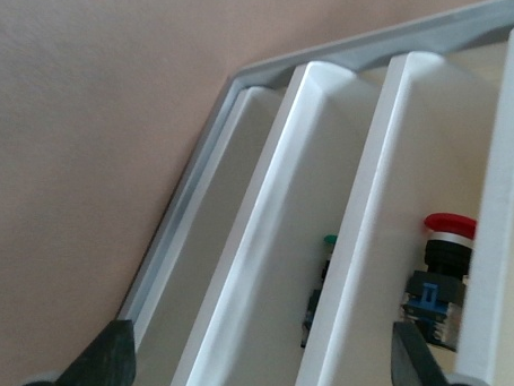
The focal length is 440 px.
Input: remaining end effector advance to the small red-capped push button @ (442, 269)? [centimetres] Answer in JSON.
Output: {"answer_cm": 10.9}
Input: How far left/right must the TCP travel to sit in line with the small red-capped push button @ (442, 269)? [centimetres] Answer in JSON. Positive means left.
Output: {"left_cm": -10.5}
